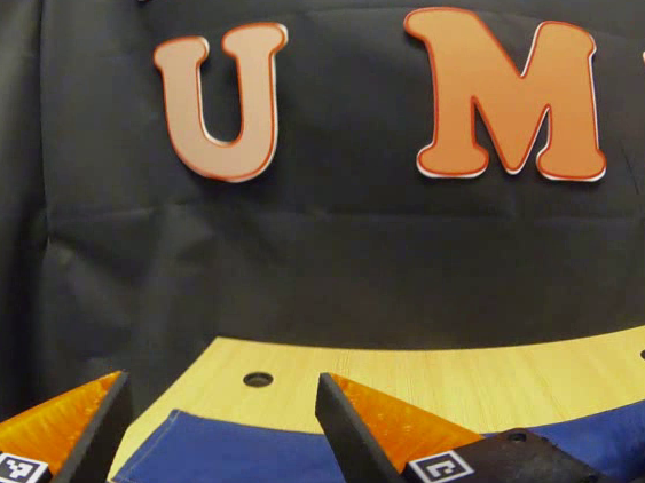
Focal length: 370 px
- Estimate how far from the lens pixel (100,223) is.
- 68.4 cm
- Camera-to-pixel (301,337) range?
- 76.3 cm
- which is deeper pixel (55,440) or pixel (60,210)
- pixel (60,210)
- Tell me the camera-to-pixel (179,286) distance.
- 73.9 cm
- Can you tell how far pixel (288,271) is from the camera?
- 71.7 cm
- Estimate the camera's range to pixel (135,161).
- 65.4 cm
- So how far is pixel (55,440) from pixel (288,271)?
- 64.2 cm
